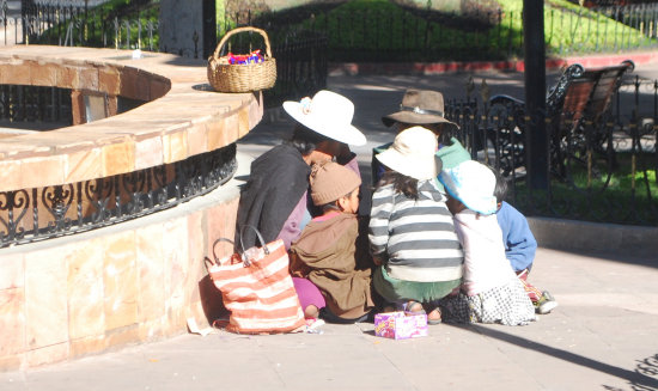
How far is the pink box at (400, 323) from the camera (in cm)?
1081.6
